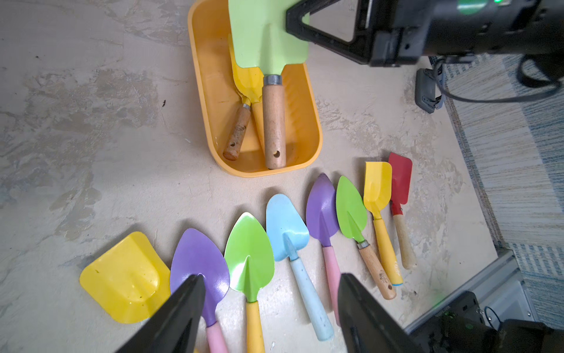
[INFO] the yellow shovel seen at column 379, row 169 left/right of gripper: right
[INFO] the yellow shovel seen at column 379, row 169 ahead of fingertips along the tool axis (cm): 27
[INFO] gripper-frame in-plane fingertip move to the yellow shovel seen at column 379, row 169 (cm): right by 20, then down by 8
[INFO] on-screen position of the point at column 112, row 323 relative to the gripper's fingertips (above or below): below
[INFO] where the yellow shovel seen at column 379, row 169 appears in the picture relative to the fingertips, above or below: above
